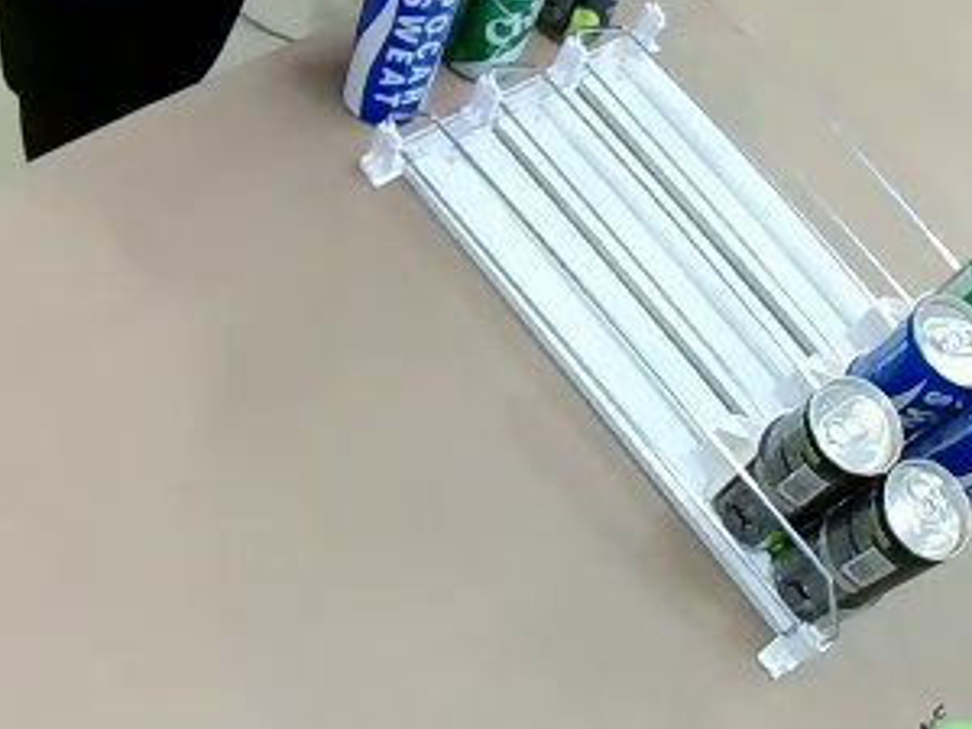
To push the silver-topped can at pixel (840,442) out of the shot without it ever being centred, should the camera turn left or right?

Left

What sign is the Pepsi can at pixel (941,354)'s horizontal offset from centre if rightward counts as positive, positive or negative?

Positive

